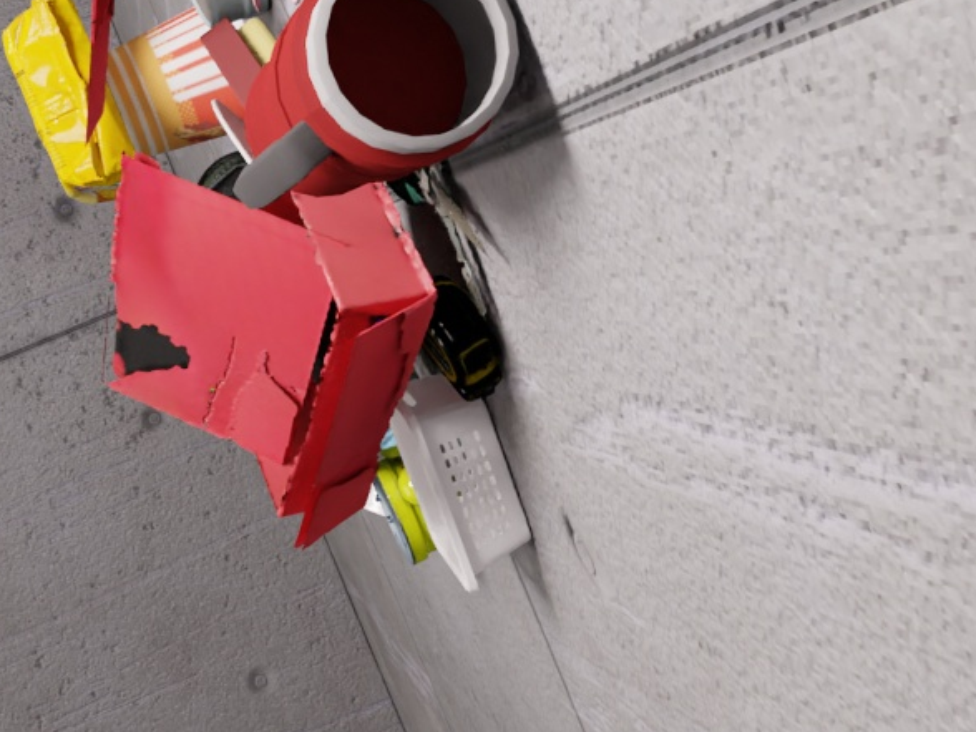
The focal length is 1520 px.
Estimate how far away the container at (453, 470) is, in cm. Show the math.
Endpoints: (410, 379), (483, 572)
Physical size ≈ 12.8 cm
Size in pixels = √((483 − 410)² + (572 − 379)²) = 206 px
Distance from the camera = focal length × physical size ÷ size in pixels = 1520 × 12.8 ÷ 206 = 94.4 cm
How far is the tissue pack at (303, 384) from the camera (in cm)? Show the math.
Endpoints: (185, 419), (428, 283)
Physical size ≈ 20.8 cm
Size in pixels = √((428 − 185)² + (419 − 283)²) = 278 px
Distance from the camera = focal length × physical size ÷ size in pixels = 1520 × 20.8 ÷ 278 = 113.7 cm
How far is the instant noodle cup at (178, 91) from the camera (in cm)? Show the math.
Endpoints: (100, 125), (223, 76)
Physical size ≈ 11.3 cm
Size in pixels = √((223 − 100)² + (125 − 76)²) = 132 px
Distance from the camera = focal length × physical size ÷ size in pixels = 1520 × 11.3 ÷ 132 = 130.1 cm
